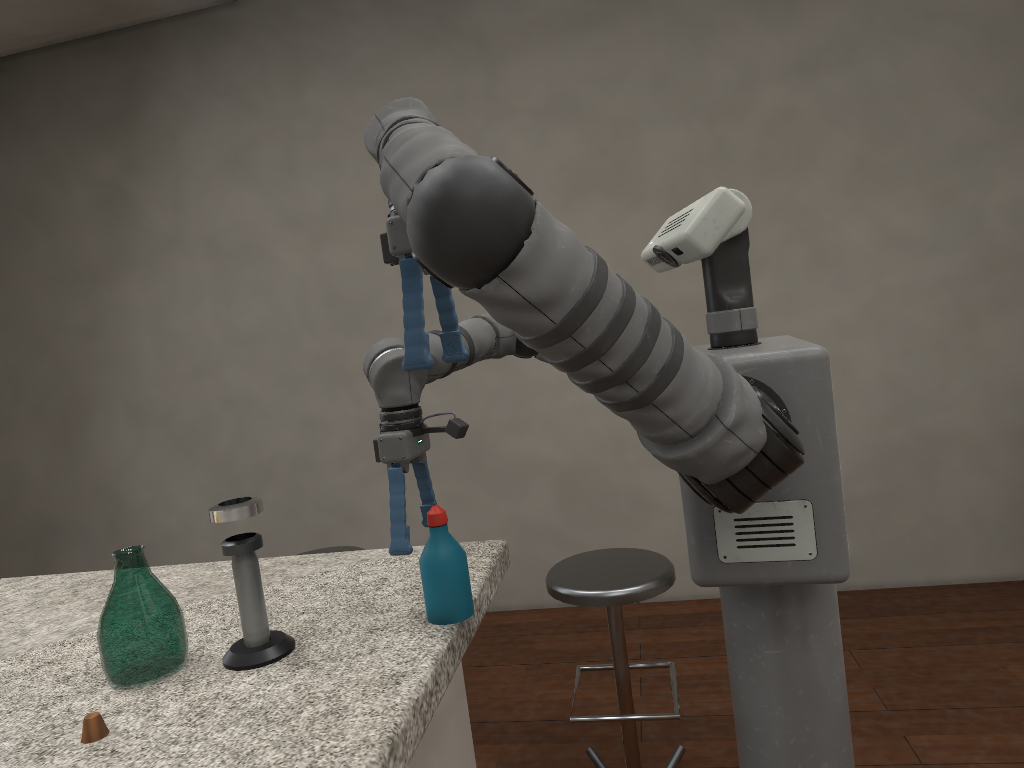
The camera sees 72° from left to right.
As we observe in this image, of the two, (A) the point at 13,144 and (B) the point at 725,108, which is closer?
(B) the point at 725,108

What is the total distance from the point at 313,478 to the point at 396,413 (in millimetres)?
2762

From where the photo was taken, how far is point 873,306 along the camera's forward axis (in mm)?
3083

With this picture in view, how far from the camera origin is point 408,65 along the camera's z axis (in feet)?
10.950

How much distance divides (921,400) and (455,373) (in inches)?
82.72

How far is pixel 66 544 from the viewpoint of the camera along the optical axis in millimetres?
3915

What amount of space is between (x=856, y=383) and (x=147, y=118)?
12.056 feet

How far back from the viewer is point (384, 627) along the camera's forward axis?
41.46 inches

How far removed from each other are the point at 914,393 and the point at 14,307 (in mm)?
4551

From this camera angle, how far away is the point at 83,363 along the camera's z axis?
379.0 cm

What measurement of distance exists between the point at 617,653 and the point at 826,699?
1.127 meters

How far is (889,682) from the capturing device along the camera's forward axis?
2.429m

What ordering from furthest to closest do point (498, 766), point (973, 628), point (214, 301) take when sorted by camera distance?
point (214, 301) → point (973, 628) → point (498, 766)

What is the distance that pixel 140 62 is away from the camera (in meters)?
3.572

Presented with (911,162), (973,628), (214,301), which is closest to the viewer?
(973,628)

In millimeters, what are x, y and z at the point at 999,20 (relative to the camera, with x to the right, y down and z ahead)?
(2005, -1495, 2899)

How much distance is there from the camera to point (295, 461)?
3.628m

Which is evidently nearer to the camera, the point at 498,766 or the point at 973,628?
the point at 498,766

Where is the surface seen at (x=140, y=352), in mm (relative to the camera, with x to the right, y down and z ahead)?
(-1963, -166, 3724)

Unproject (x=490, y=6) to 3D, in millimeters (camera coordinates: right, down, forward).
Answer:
(-99, -1739, 3247)

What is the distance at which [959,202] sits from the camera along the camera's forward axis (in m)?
2.987

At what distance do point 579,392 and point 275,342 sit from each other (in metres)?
1.563

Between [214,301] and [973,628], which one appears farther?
[214,301]
